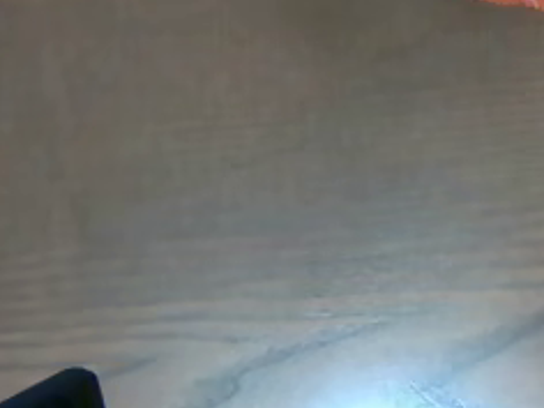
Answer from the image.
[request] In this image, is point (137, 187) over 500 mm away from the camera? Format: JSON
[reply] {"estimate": false}
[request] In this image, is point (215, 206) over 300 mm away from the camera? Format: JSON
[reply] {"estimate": true}
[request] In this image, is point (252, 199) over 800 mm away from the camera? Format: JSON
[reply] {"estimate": false}
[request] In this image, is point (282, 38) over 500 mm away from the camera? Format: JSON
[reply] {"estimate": false}
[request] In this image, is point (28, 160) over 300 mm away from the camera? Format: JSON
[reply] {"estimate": true}
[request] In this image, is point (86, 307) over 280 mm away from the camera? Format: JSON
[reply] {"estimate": true}
